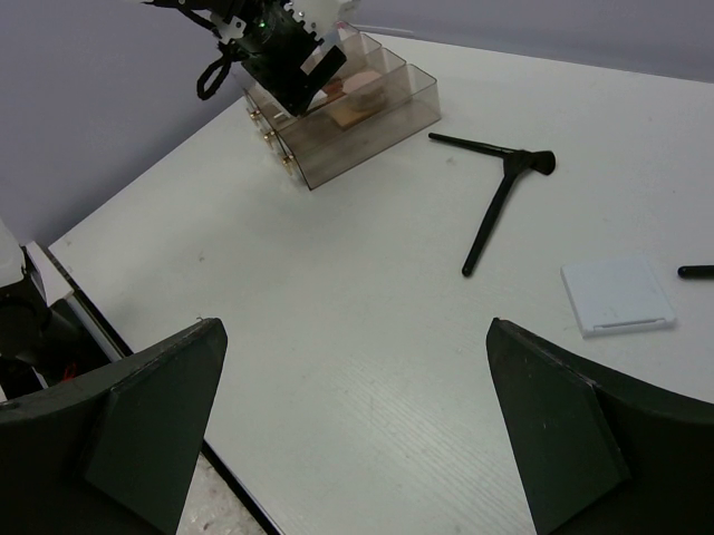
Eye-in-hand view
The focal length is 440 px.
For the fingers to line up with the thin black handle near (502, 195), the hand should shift 16.8 cm to the right.
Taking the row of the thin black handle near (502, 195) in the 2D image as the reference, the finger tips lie below it.
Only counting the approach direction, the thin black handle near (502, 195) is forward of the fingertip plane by 30.9 cm.
